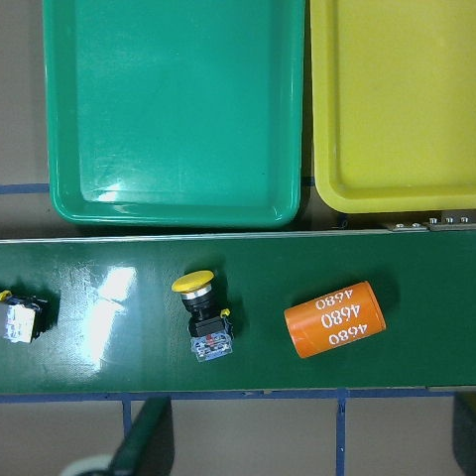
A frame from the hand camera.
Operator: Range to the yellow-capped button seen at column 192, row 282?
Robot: 16.3 inches
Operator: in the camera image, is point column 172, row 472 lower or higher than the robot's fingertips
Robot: Lower
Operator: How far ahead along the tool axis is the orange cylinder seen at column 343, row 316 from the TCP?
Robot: 9.5 inches
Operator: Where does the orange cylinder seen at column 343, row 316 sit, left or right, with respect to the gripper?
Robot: Right
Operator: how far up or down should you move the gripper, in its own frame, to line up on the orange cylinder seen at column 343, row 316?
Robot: Down: 1.5 inches
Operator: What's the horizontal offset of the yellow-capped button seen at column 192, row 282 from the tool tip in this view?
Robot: Left: 3.4 inches
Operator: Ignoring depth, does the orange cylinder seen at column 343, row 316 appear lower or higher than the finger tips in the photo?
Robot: Higher
